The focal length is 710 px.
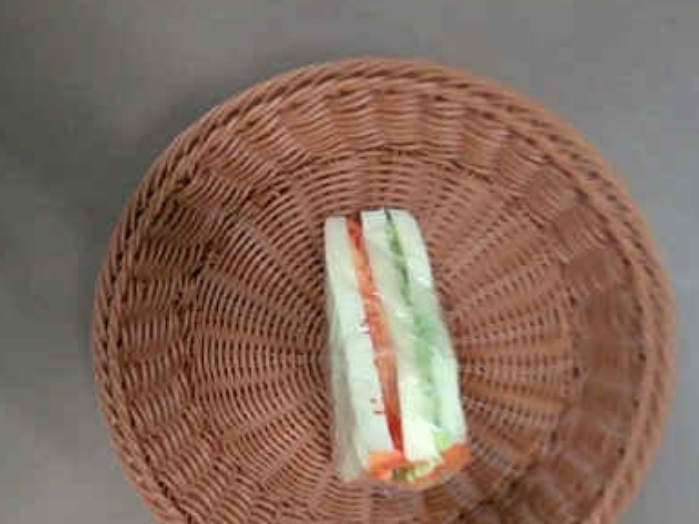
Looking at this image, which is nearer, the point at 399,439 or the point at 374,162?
the point at 399,439

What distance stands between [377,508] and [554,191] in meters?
0.20

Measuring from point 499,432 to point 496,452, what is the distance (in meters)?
0.01

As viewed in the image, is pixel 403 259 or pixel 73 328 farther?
pixel 73 328

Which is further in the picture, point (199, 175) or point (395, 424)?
point (199, 175)

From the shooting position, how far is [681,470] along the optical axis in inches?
15.36

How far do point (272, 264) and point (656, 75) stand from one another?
0.22 m

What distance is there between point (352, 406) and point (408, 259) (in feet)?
0.29

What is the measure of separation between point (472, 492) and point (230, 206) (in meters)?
0.21

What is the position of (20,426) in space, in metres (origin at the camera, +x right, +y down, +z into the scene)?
(-0.214, 0.107, 0.440)

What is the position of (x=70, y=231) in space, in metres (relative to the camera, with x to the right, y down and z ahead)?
(-0.169, -0.018, 0.422)

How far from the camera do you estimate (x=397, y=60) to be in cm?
33.9

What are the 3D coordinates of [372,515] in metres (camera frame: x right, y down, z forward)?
(0.013, 0.148, 0.399)

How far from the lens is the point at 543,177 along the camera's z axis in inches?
13.76

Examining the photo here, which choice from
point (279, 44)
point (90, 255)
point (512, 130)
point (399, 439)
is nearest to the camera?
point (399, 439)

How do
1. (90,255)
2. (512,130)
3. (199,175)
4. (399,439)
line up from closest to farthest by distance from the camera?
(399,439) < (512,130) < (199,175) < (90,255)

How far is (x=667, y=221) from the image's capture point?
37.9 centimetres

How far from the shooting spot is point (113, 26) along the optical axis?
0.41 meters

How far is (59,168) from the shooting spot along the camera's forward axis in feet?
1.38

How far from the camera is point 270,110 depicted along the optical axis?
34.6cm

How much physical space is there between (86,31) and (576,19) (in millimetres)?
267

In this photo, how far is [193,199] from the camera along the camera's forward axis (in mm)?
372

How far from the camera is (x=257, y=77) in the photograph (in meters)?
0.40
